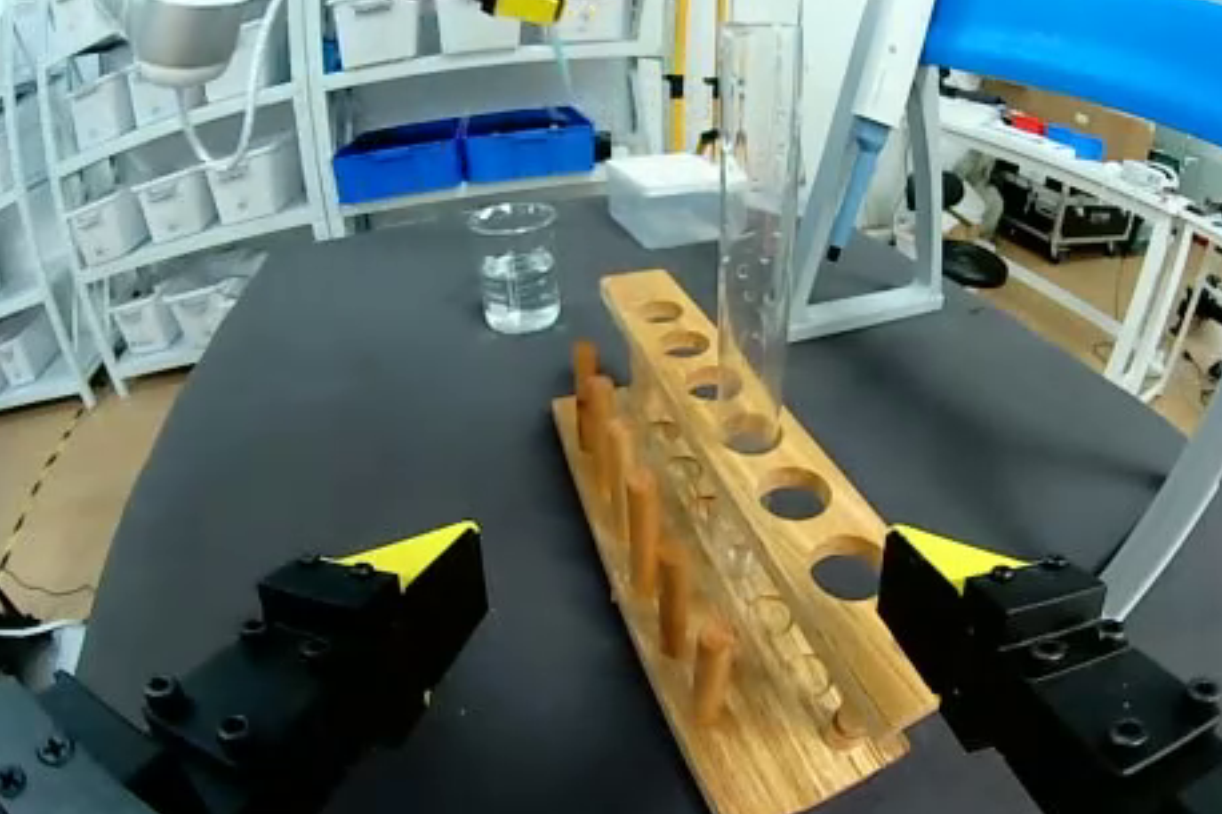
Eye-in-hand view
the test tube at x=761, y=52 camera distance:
0.114 meters
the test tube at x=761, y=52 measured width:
0.018 meters
